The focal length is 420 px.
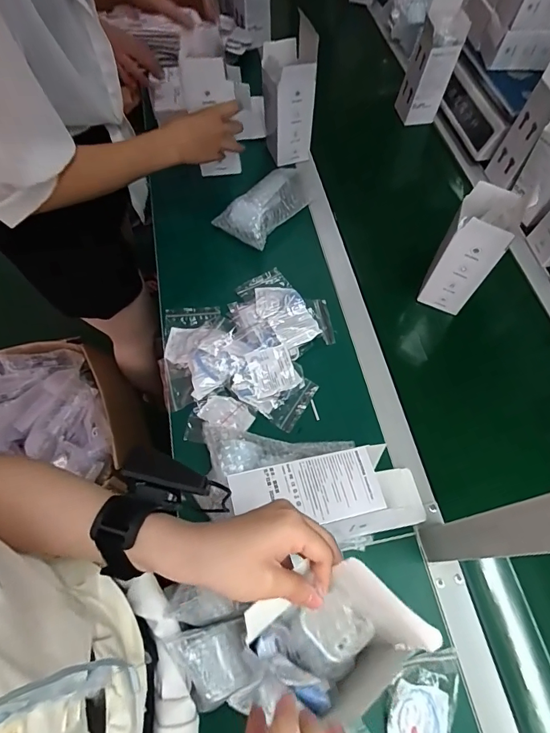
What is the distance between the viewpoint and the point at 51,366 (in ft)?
3.431

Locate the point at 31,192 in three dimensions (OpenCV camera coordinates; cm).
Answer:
(-26.5, -19.0, 45.6)

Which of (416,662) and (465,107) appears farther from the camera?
(465,107)

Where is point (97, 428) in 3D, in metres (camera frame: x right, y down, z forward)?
(-0.402, 0.138, 0.965)

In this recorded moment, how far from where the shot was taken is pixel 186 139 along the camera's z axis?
1.933ft

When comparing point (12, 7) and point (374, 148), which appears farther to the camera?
point (374, 148)

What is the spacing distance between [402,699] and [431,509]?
0.208 m

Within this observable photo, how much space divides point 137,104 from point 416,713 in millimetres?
1839

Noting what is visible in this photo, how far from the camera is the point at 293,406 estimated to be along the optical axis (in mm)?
620

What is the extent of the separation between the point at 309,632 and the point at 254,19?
1249 mm

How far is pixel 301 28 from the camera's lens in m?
0.669

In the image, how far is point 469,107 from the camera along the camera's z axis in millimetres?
840

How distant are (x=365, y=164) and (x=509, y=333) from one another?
0.570m

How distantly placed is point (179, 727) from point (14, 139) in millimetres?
620

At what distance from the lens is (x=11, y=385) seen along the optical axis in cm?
101.0

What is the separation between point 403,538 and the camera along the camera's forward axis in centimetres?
54.3

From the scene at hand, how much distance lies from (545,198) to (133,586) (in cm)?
85.3

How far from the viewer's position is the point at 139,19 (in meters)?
0.888

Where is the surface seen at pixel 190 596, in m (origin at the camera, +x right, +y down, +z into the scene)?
(-0.087, 0.238, 0.445)

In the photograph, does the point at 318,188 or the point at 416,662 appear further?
the point at 318,188

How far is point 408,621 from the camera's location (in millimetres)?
252

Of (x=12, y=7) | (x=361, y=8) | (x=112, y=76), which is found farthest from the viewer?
(x=361, y=8)

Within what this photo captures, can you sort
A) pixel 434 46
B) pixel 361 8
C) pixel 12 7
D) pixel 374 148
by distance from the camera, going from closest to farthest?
1. pixel 12 7
2. pixel 434 46
3. pixel 374 148
4. pixel 361 8
